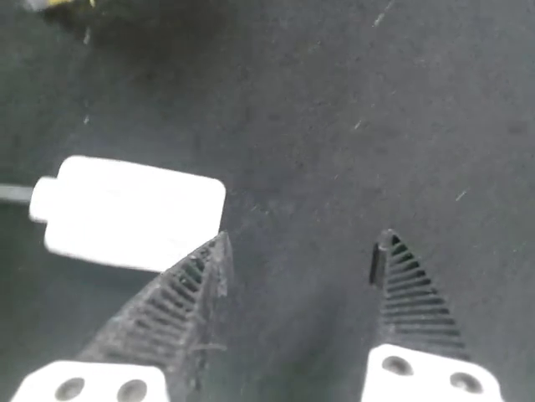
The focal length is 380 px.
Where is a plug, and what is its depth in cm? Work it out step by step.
Position in the image: (129, 213)
Edge pixels: (99, 263), (118, 161)
Apparent size = √((118 - 99)² + (263 - 161)²) = 104 px
True size ≈ 3.4 cm
Distance from the camera = focal length × true size / apparent size = 380 × 3.4 / 104 = 12.4 cm
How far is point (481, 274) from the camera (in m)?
0.169
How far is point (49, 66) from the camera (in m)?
0.126
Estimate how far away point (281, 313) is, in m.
0.146
